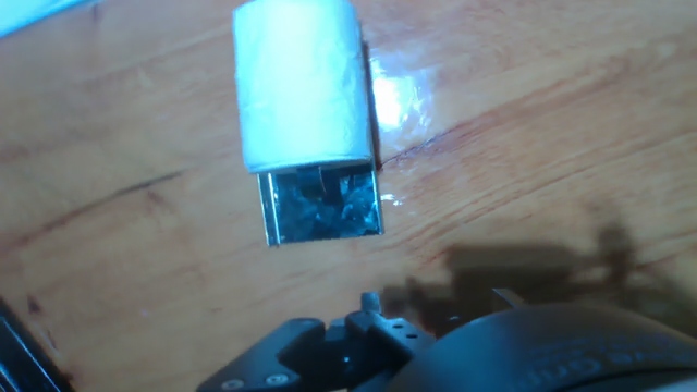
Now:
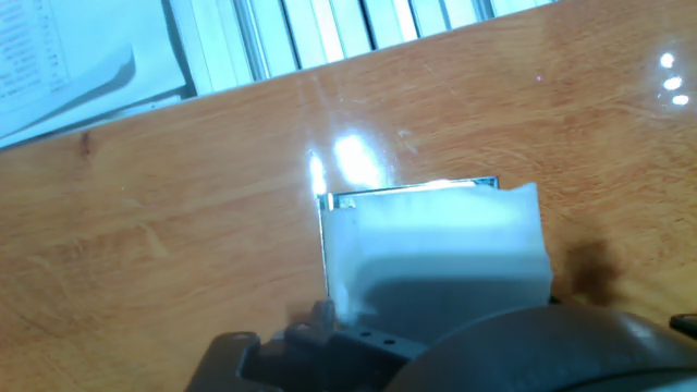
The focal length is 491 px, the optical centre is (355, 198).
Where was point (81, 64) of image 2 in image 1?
out of view
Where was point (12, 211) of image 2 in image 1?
[54, 60]
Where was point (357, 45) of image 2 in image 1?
out of view
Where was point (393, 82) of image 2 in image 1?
out of view
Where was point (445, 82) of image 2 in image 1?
out of view
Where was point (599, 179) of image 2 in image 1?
[431, 20]
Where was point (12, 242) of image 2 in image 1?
[55, 80]
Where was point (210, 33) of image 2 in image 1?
out of view
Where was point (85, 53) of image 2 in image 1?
out of view
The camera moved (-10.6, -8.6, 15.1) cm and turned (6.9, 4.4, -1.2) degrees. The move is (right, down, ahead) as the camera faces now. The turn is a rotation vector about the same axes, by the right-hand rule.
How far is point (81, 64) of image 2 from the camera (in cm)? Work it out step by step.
In image 1: out of view, so can't triangulate
Estimated depth ≈ 28.2 cm
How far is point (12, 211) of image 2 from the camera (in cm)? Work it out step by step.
In image 1: (54, 60)
Lens distortion: small
Corrected for the turn = (54, 60) rotated by (-6.9, -4.4, 1.2) degrees = (11, 110)
Parallax in y = 110 − 211 = -101 px
Pixels from centre = 110 − 198 = -88 px
Depth = (focal length × move down − pixels from centre × move ahead) ÷ parallax = (491 × (-8.6) − (-88) × 15.1) ÷ (-101) = (-4222.6 − (-1328.8)) ÷ (-101) = -2893.8 ÷ (-101) = 28.7 cm
